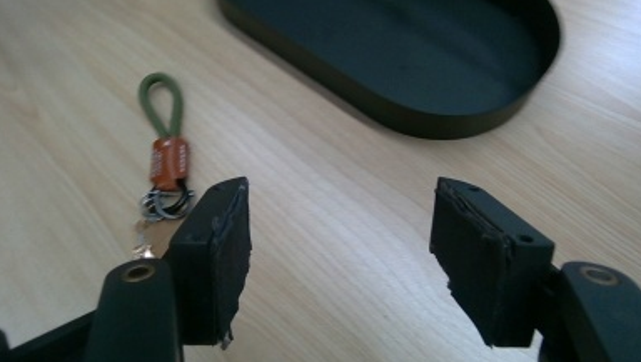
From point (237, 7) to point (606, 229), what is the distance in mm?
291

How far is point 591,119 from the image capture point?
0.249 metres

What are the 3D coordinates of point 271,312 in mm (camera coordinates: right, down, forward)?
(-28, 76, 208)

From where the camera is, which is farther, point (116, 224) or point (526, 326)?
point (116, 224)

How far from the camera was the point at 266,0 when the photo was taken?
317mm

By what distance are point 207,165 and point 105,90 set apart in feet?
0.389

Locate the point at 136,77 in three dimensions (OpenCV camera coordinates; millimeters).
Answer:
(-150, -84, 290)

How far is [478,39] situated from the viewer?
281 mm

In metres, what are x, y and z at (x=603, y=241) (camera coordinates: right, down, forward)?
(0.165, 0.035, 0.215)

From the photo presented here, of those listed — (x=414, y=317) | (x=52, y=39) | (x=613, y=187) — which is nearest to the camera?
(x=414, y=317)

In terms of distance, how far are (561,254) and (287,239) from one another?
16.1cm

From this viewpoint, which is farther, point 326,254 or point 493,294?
point 326,254

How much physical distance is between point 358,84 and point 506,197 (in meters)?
0.118

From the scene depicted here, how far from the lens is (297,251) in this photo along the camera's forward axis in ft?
0.729

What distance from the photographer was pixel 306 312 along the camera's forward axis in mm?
207

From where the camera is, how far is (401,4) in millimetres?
303

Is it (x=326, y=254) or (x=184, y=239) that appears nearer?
(x=184, y=239)

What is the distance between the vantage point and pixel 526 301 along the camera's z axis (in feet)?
0.234

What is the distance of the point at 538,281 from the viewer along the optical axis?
0.230ft

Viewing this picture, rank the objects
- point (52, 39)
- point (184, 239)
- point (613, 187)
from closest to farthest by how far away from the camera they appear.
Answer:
point (184, 239)
point (613, 187)
point (52, 39)

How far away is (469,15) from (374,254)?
0.209 meters

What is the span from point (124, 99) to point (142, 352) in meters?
0.281

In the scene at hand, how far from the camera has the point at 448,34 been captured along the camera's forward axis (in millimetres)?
285
